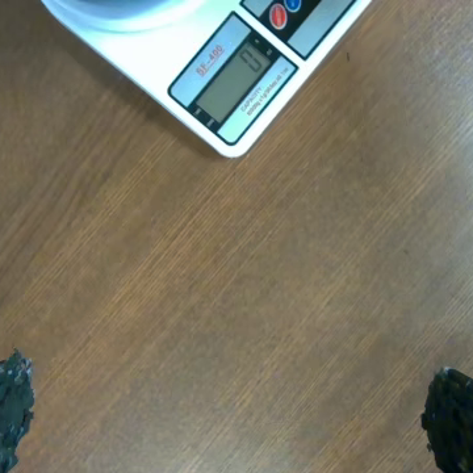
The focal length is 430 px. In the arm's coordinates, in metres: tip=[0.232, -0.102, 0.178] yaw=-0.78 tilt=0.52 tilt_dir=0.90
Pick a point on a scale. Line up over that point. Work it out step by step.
Scale: pixel (222, 57)
Going straight down, the gripper lands at: (252, 305)
Gap right in the image ≈ -0.019 m
Gap up in the image ≈ 0.160 m
Image right, in the arm's axes = (cos(yaw), sin(yaw)) = (cos(-0.78), sin(-0.78)) = (0.711, -0.703)
Image up, in the arm's axes = (-sin(yaw), cos(yaw)) = (0.703, 0.711)
Move = gap right · image right + gap up · image up = -0.019 · (0.711, -0.703) + 0.160 · (0.703, 0.711) = (0.099, 0.127) m
Target = tip + move = (0.232, -0.102) + (0.099, 0.127) = (0.331, 0.025) m
Distance to move = √(0.099² + 0.127²) = 0.161 m
Already lined up (within 0.02 m)? 0.161 ≥ 0.02, so no
